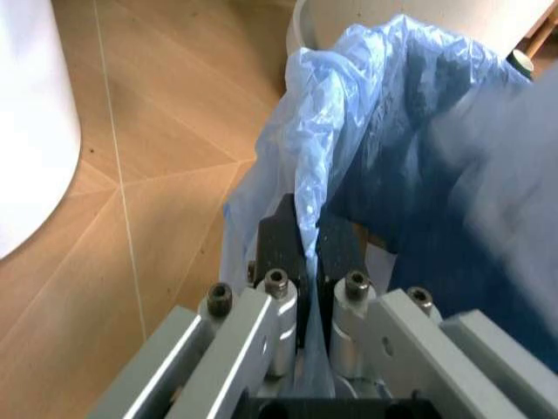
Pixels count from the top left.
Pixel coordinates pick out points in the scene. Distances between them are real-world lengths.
- the spot at (41, 72) ↔ the spot at (176, 58) distance: 31.9 cm.
- the spot at (450, 195) ↔ the spot at (429, 257) distance: 5.5 cm.
- the spot at (112, 307) ↔ the spot at (329, 333) distance: 36.6 cm.
